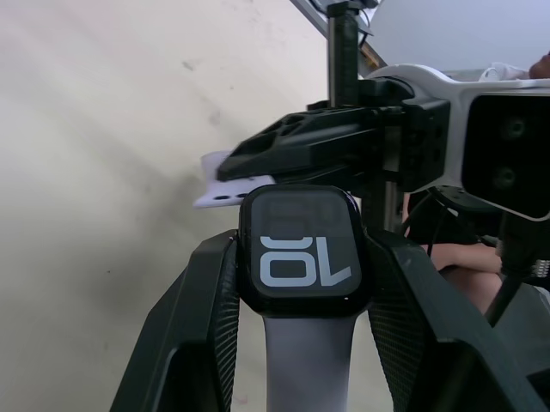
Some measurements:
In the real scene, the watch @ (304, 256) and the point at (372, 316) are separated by 2.5 centimeters, point to point.
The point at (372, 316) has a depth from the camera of 8.9 centimeters.
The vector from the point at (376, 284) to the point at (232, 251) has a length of 3.8 centimeters.
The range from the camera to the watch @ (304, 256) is 8.5 centimeters.
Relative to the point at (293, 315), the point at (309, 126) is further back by 3.6 centimeters.
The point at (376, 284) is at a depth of 8.3 centimeters.
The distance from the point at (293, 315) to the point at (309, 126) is 6.5 centimeters.
